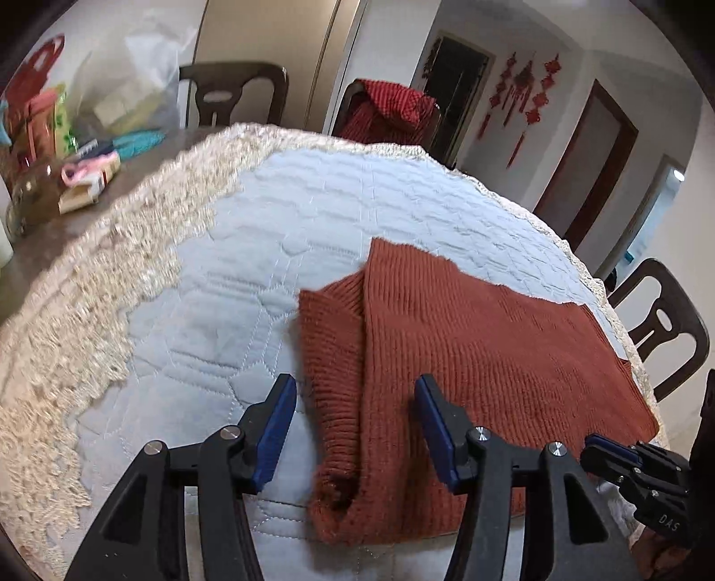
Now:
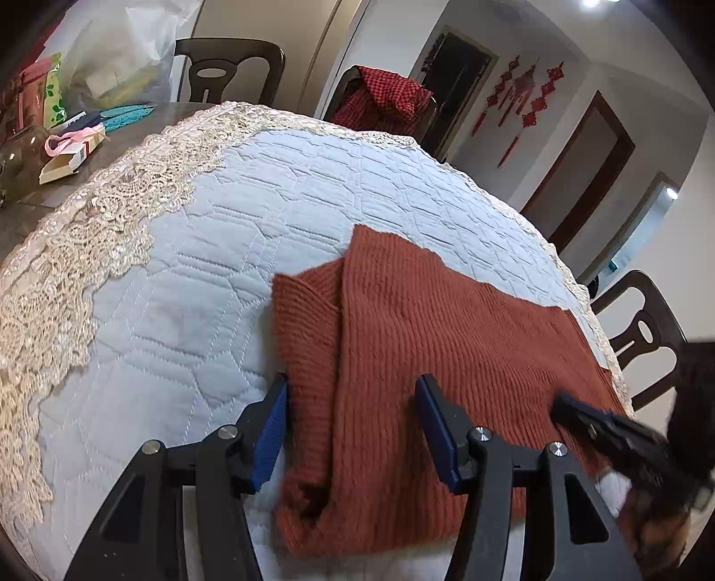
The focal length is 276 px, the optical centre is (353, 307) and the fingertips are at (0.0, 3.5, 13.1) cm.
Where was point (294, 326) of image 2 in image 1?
[320, 337]
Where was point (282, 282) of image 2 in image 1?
[307, 296]
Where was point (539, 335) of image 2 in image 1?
[556, 332]
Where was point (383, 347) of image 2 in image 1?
[405, 351]
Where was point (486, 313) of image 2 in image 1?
[502, 314]
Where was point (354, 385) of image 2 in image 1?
[378, 387]
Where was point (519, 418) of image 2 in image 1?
[537, 412]
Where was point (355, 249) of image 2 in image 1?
[373, 261]
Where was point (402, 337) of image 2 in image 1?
[422, 341]
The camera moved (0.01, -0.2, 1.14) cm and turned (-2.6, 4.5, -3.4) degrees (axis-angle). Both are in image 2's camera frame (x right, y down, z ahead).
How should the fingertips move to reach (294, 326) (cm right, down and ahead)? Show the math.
Same point in image 1: (320, 337)
Lens distortion: small
With the camera's turn undone = (320, 337) rotated by (2.6, -4.5, 3.4) degrees = (297, 322)
Parallax in y = 322 − 326 = -4 px, too small to triangulate
Estimated depth ≈ 12.4 cm
Right of the camera = (x − centre x) × depth / focal length = (294 − 353) × 12.4 / 276 = -2.7 cm
Down from the camera = (y − centre y) × depth / focal length = (326 − 307) × 12.4 / 276 = 0.9 cm
From the fingertips = (right, down, depth) − fingertips = (-2.7, 0.9, 12.4) − (0.0, 3.5, 13.1) = (-2.7, -2.6, -0.7) cm
Would closing now pinch that exact spot? no
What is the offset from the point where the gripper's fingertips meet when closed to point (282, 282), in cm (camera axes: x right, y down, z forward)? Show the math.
Same point in image 1: (307, 296)
Lens distortion: small
With the camera's turn undone = (307, 296) rotated by (2.6, -4.5, 3.4) degrees = (285, 280)
Parallax in x = 285 − 282 = 3 px, too small to triangulate
Estimated depth ≈ 13.4 cm
Right of the camera = (x − centre x) × depth / focal length = (282 − 353) × 13.4 / 276 = -3.4 cm
Down from the camera = (y − centre y) × depth / focal length = (282 − 307) × 13.4 / 276 = -1.2 cm
From the fingertips = (right, down, depth) − fingertips = (-3.4, -1.2, 13.4) − (0.0, 3.5, 13.1) = (-3.4, -4.7, 0.3) cm
Would closing now pinch that exact spot? no
